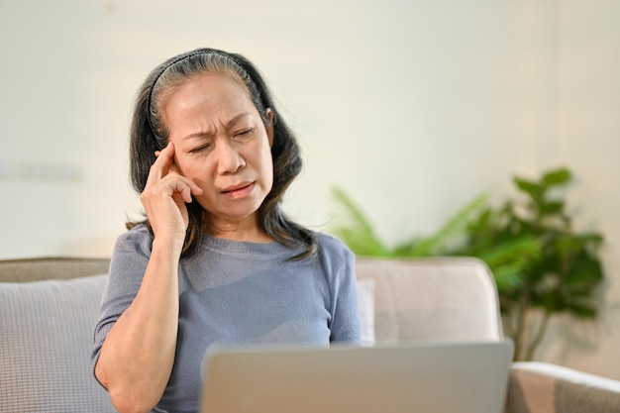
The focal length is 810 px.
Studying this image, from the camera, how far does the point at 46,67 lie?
10.6 feet

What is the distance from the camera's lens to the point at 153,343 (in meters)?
1.32

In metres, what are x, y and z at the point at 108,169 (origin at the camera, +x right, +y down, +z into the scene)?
(-0.83, -0.15, 3.35)

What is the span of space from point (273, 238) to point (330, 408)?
715 mm

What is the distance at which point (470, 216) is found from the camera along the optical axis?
13.9 ft

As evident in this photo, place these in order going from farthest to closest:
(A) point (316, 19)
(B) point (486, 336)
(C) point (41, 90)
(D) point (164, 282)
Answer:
(A) point (316, 19), (C) point (41, 90), (B) point (486, 336), (D) point (164, 282)

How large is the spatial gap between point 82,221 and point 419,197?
5.58 feet

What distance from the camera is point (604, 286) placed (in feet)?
13.3

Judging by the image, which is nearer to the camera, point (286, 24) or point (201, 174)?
point (201, 174)

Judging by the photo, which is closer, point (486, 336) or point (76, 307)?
point (76, 307)

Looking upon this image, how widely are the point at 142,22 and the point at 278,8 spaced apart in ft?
2.17

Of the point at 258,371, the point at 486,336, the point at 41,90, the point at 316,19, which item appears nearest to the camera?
the point at 258,371

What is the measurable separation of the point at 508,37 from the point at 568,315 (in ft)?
4.95

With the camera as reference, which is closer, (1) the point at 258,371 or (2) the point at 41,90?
(1) the point at 258,371

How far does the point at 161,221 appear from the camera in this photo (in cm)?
142

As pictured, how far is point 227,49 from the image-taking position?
143 inches

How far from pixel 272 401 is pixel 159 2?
281 centimetres

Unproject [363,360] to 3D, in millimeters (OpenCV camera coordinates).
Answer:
(63, 179, 946)

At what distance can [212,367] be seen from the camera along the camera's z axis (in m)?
0.88

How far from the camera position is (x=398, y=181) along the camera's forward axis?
407cm

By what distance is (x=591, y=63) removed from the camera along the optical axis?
4113mm

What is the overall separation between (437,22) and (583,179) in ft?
3.62

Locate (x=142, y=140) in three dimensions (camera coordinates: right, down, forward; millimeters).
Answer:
(-332, -131, 1604)
